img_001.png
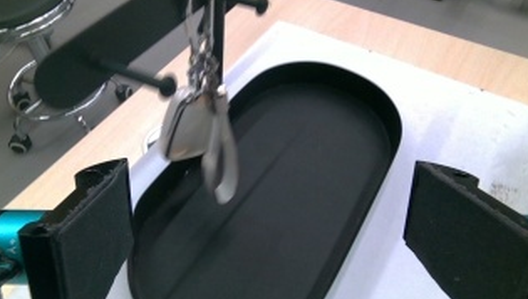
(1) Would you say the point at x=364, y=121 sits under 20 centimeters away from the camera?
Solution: no
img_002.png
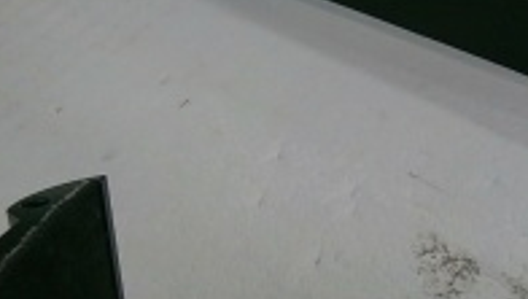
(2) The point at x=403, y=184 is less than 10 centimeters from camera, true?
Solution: no
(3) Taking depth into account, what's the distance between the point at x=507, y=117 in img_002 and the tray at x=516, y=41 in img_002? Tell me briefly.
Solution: About 2.9 centimeters.
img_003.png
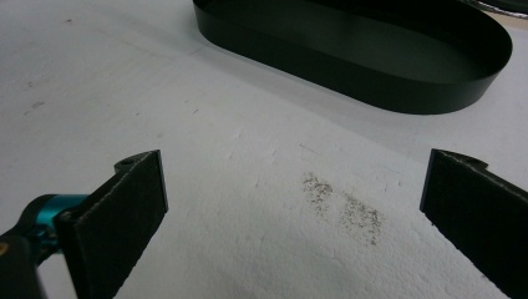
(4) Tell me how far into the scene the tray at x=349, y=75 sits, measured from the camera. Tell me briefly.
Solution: The tray at x=349, y=75 sits about 20.3 centimeters away.
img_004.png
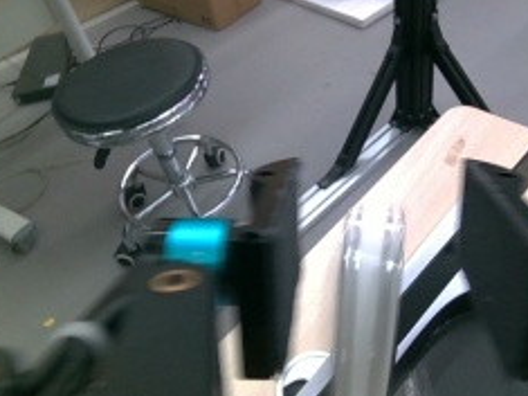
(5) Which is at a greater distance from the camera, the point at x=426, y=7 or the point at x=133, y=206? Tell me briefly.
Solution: It would be the point at x=133, y=206.
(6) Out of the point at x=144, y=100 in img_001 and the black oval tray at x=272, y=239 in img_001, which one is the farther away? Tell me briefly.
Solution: The point at x=144, y=100 in img_001 sits farther back.
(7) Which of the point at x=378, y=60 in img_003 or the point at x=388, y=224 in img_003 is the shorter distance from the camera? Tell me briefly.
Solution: The point at x=388, y=224 in img_003, I think.
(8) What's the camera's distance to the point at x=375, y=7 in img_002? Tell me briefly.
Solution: Estimated at 23.5 centimeters.
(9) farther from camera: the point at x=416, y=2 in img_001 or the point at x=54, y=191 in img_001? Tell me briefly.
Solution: The point at x=416, y=2 in img_001 sits farther back.
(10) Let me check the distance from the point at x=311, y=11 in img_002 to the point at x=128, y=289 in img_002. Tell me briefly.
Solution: Estimated: 13.8 centimeters.
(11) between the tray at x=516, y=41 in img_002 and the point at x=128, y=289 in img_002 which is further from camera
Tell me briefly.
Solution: My answer is the tray at x=516, y=41 in img_002.
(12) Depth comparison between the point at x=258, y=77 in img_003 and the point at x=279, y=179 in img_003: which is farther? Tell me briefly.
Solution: I'd go with the point at x=258, y=77 in img_003.
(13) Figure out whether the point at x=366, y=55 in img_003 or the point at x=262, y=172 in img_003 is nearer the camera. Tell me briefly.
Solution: The point at x=262, y=172 in img_003 is closer to the camera.
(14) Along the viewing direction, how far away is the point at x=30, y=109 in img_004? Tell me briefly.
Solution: About 185.2 centimeters.
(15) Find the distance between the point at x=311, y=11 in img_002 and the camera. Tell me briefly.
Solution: It's roughly 24.6 centimeters from the lens.
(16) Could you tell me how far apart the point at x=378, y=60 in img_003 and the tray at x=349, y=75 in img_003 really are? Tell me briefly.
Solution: I'd say 6.5 centimeters.
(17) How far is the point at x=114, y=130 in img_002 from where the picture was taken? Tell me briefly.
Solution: I'd estimate 20.9 centimeters.
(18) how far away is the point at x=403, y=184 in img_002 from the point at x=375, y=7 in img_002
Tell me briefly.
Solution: Around 8.8 centimeters.
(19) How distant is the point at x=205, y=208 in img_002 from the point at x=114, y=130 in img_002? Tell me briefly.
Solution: 4.9 centimeters or so.
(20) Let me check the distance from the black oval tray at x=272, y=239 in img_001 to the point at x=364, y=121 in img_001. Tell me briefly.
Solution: 16.3 centimeters or so.
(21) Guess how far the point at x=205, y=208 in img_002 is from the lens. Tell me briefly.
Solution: About 18.2 centimeters.
